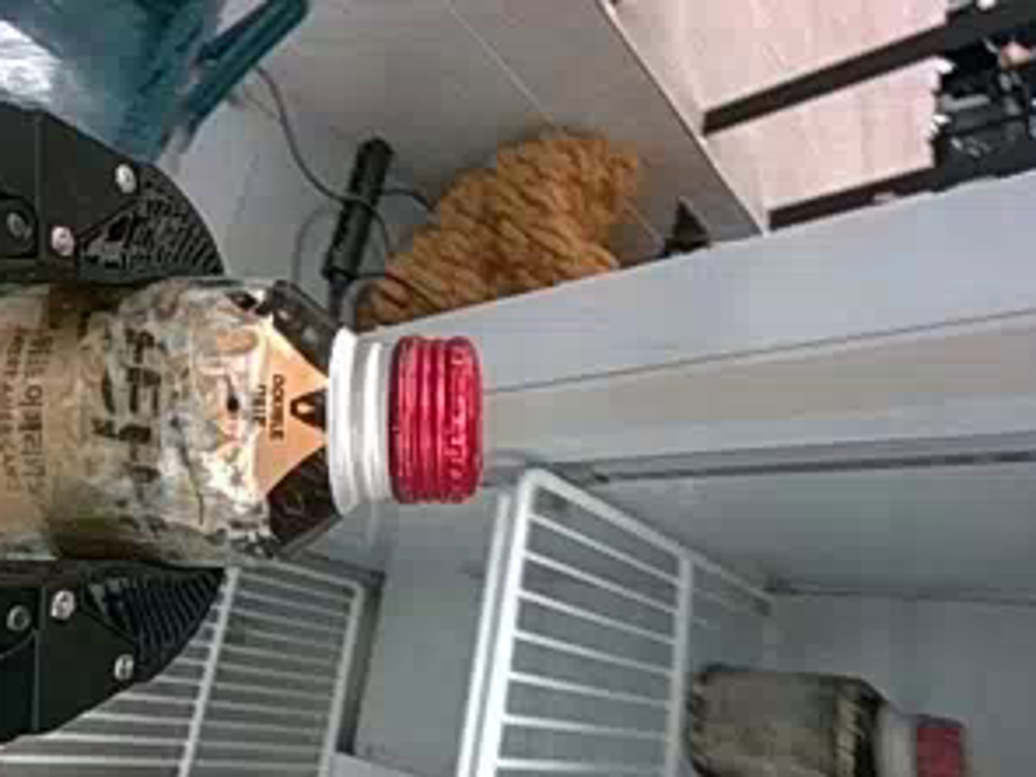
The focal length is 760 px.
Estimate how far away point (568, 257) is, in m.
1.045
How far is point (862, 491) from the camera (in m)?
0.305
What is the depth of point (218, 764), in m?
0.715
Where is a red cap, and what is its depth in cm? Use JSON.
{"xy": [435, 463], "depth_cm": 13.4}
